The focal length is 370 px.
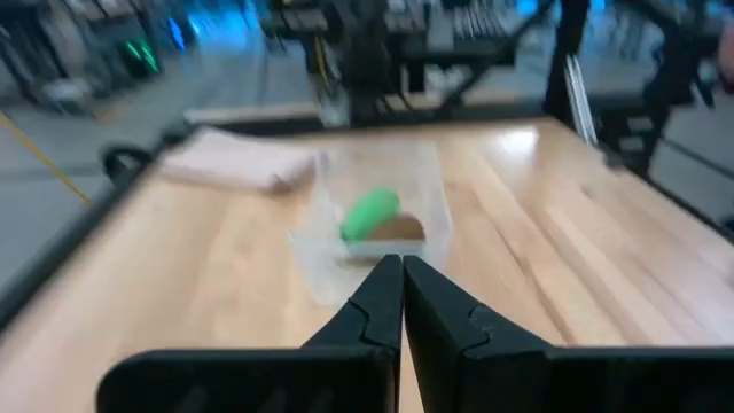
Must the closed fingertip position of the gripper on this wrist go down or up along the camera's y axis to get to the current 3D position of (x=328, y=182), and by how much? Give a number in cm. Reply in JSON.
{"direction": "up", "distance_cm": 5.9}

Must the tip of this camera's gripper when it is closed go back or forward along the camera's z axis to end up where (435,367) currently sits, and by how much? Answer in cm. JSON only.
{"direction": "back", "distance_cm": 3.7}

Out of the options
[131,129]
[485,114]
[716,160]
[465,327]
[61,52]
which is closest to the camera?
[465,327]

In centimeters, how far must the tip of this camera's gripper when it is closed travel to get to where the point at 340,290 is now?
23.4

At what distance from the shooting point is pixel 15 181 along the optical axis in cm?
247.7

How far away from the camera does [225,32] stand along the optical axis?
15.288 ft

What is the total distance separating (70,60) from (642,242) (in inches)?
191.89

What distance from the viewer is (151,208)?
510 millimetres

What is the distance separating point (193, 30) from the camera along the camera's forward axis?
4547 millimetres

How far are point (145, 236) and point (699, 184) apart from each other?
2.742 metres

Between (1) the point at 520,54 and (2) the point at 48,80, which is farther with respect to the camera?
(2) the point at 48,80

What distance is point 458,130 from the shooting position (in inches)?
27.02

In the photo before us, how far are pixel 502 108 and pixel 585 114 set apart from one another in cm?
14.6

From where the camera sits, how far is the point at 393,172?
548 mm

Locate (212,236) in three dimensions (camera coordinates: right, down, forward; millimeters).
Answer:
(-192, 32, 451)

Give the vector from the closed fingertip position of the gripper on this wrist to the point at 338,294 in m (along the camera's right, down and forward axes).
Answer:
(-0.038, 0.057, 0.227)

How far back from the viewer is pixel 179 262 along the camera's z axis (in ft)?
1.355

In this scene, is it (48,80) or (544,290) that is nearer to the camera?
(544,290)

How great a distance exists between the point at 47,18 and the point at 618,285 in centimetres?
486.0

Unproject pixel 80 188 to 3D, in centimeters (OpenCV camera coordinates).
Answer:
(-186.3, -14.0, 236.7)

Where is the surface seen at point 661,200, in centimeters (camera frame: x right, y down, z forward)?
(37.0, -1.3, 46.7)

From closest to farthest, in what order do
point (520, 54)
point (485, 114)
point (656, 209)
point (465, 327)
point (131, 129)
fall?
point (465, 327), point (656, 209), point (485, 114), point (520, 54), point (131, 129)

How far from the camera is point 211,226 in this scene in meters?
0.467

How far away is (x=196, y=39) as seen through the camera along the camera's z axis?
181.27 inches

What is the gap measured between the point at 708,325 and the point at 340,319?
1.266ft

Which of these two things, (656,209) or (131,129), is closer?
(656,209)

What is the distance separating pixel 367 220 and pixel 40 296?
344mm
